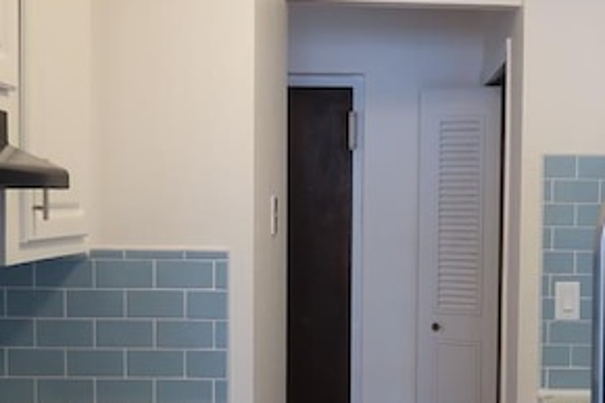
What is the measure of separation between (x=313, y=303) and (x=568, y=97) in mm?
1771

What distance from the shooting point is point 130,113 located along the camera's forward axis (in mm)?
2201

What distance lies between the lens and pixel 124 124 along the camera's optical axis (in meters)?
2.20

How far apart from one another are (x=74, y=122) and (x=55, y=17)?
24 cm

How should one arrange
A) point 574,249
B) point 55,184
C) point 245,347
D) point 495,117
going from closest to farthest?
point 55,184 < point 245,347 < point 574,249 < point 495,117

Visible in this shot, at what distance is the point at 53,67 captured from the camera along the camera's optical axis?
1931mm

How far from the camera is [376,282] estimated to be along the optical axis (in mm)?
3894

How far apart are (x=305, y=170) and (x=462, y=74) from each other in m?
0.84

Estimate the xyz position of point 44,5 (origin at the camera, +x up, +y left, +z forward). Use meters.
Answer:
(0.41, 0.54, 1.89)

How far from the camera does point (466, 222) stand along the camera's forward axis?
146 inches

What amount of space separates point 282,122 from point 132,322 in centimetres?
85

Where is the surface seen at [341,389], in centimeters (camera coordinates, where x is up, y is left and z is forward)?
(-89, -18, 393)

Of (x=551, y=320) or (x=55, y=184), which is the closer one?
(x=55, y=184)

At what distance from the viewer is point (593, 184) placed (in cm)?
256

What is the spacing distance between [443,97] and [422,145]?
0.23 m

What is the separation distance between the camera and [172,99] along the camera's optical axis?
2.18 meters

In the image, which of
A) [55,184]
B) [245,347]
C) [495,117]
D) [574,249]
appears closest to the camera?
[55,184]

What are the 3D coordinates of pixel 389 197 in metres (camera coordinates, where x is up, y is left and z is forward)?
(0.02, -0.40, 3.89)

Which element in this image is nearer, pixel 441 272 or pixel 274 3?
pixel 274 3

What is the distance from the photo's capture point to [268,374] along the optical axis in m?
2.36

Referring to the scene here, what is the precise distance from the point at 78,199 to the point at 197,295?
37 cm

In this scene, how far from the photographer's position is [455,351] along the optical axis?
3.69 metres

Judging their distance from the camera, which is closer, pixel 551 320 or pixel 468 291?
pixel 551 320
